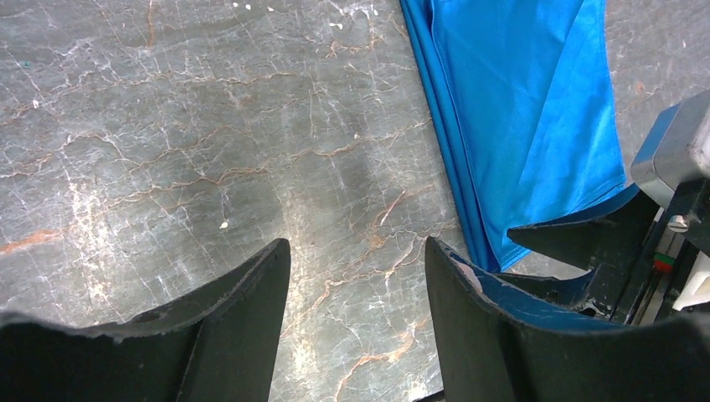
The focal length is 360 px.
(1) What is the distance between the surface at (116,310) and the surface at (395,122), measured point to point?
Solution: 8.3 in
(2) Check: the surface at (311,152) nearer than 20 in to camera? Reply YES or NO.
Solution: YES
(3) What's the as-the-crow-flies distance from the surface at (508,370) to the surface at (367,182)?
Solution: 7.9 in
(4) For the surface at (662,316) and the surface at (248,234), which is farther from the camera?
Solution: the surface at (248,234)
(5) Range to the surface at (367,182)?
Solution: 10.2 in
